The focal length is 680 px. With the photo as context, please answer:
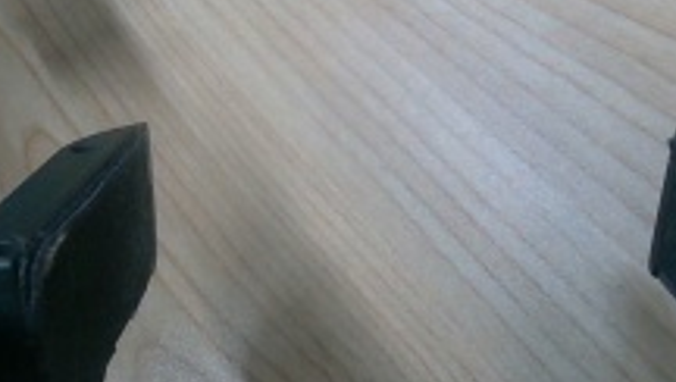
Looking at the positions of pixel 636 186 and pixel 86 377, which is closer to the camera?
pixel 86 377

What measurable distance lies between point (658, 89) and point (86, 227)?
106mm

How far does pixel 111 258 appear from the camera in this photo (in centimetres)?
7.7

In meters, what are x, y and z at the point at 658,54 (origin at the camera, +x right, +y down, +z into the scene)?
(0.062, -0.027, 0.130)

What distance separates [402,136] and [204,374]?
0.056 meters

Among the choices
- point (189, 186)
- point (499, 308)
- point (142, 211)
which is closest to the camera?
point (142, 211)

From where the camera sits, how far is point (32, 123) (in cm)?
15.0

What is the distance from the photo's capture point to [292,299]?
0.120 metres

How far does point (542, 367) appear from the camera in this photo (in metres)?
0.108

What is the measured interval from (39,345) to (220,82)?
0.093 metres

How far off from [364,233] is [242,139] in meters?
0.033

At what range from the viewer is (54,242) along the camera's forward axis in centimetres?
6.1

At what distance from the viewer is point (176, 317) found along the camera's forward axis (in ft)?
0.402

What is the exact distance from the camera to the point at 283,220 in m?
0.128

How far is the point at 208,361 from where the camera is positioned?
11.8 cm

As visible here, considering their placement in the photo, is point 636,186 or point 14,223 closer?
point 14,223

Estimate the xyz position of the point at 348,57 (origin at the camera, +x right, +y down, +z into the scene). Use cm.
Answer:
(0.2, -2.8, 14.3)

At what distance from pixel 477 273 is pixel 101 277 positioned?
0.213ft

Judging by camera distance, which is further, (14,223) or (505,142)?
(505,142)

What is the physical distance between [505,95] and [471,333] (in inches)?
1.87

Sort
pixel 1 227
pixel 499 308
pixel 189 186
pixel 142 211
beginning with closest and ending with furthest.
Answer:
pixel 1 227 → pixel 142 211 → pixel 499 308 → pixel 189 186

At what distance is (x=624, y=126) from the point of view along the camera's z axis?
12.4cm

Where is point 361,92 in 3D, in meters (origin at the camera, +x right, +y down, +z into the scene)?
(0.005, -0.020, 0.138)
